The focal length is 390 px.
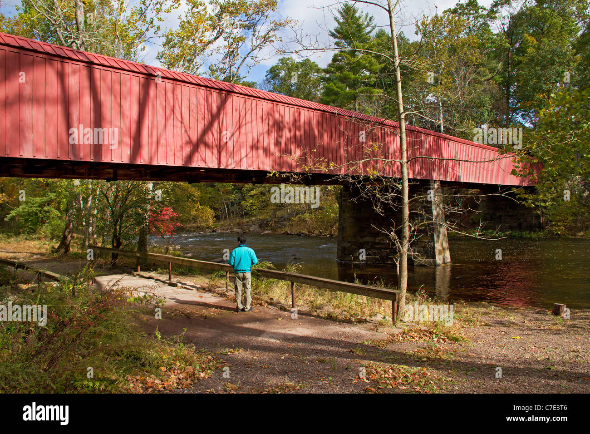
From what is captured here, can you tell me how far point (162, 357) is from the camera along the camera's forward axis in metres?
4.02

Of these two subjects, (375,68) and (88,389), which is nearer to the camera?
(88,389)

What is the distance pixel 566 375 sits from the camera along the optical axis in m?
4.34

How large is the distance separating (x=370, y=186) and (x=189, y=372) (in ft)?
16.8

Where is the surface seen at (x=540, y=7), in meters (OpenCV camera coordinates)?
(21.47, -18.26, 33.81)

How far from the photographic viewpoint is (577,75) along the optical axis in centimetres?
2897

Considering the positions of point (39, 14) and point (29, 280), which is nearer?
point (29, 280)

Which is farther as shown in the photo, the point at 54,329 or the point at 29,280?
the point at 29,280

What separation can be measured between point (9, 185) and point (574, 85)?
130 feet

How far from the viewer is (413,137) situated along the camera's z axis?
1462 cm

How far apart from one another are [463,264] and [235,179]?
11.1 meters

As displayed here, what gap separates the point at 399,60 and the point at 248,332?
5334mm

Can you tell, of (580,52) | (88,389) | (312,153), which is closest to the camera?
(88,389)

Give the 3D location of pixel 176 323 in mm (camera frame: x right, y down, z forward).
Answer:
(-1791, 1613, 5840)

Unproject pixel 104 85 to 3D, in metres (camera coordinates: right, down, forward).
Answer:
(-3.73, -2.57, 7.56)

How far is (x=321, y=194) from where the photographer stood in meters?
31.7

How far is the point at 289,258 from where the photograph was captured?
19.8 meters

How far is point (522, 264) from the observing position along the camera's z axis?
16.2 meters

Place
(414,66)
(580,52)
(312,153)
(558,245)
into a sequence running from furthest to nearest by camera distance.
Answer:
(580,52), (558,245), (312,153), (414,66)

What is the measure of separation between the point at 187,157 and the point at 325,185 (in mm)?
6859

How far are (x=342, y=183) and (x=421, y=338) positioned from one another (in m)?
9.92

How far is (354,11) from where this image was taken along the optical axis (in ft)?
24.3

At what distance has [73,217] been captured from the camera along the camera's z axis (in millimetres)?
15195
